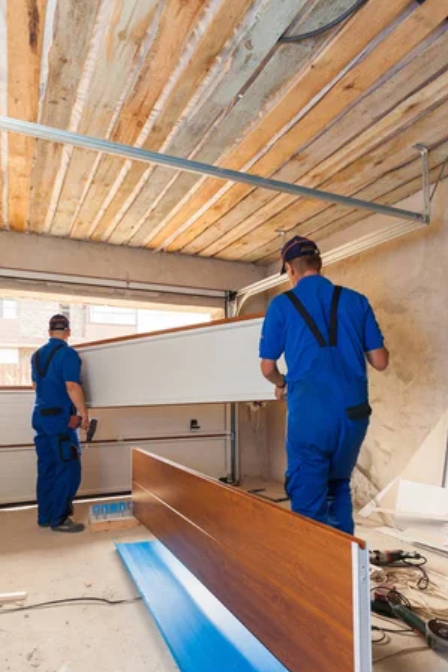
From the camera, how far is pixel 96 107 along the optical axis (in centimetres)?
257

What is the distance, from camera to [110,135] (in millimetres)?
2859

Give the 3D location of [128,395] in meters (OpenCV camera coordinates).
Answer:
(-0.76, 0.48, 3.66)

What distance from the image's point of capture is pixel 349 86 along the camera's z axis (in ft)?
7.89

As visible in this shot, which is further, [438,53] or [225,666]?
[438,53]

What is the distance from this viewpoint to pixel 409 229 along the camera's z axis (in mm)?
3421

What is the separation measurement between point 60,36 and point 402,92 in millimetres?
1707

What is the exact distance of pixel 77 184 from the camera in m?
3.63

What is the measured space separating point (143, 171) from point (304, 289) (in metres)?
1.86

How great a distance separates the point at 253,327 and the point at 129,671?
186 cm

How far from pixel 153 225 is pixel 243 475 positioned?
127 inches

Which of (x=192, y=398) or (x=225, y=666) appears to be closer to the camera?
(x=225, y=666)

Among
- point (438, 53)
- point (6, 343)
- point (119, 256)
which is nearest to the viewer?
point (438, 53)

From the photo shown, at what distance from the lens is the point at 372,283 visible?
4.26 m

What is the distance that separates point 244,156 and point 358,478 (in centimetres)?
303

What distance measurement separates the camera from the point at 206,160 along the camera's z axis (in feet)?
10.6

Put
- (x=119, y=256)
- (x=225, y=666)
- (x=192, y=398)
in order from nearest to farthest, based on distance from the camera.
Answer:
(x=225, y=666) < (x=192, y=398) < (x=119, y=256)

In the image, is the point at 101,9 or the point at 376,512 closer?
the point at 101,9

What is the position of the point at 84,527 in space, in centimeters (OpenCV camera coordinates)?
(-112, 154, 366)

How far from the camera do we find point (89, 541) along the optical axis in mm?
3333

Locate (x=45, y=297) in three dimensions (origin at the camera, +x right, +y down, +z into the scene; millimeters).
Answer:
(-1902, -410, 4959)

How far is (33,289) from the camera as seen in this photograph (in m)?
4.86

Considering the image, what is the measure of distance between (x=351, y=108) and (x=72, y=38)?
1.48m
